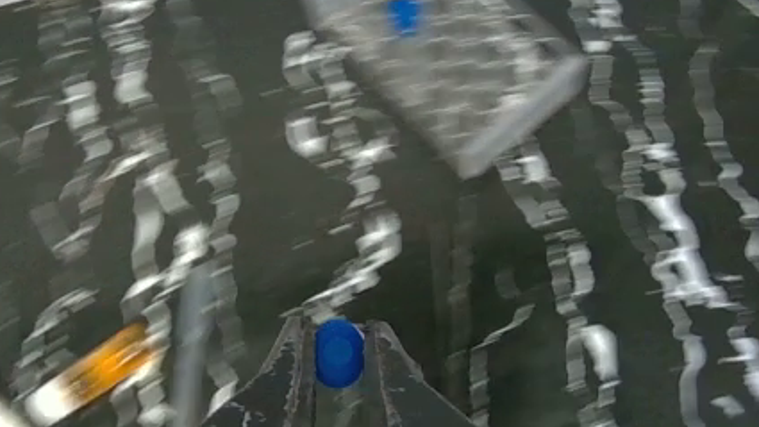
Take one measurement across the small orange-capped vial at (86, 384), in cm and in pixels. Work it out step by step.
Physical size ≈ 7.5 cm
Opposite edges: (34, 421), (150, 341)
Size in pixels = sqrt((150 - 34)^2 + (421 - 341)^2) = 141 px
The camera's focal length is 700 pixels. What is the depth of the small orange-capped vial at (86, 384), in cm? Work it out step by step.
Depth = focal length * physical size / size in pixels = 700 * 7.5 / 141 = 37.2 cm
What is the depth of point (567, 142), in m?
0.377
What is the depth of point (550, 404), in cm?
34.9
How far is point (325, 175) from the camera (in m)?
0.392
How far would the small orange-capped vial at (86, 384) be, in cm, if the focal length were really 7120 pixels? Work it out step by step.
Depth = focal length * physical size / size in pixels = 7120 * 7.5 / 141 = 378.7 cm
